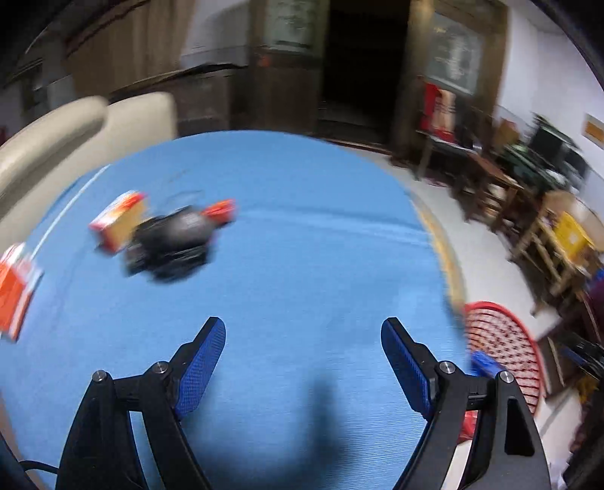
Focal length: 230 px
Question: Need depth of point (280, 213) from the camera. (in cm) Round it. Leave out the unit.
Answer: 32

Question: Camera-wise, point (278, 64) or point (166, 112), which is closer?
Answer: point (166, 112)

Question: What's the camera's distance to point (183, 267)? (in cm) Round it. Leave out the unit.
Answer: 22

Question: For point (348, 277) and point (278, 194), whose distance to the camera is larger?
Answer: point (278, 194)

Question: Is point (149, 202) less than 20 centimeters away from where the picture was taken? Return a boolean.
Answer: False

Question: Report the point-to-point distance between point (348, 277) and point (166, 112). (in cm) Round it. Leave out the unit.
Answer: 95

